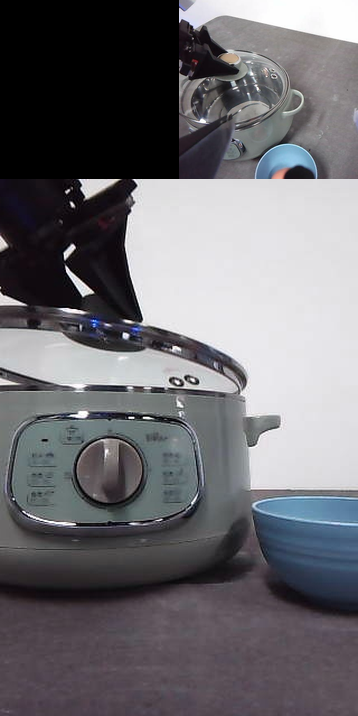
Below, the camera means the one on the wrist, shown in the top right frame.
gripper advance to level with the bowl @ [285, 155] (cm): 20.8
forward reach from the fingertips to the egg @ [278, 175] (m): 0.162
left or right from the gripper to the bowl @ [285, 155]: left
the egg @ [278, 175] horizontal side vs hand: left
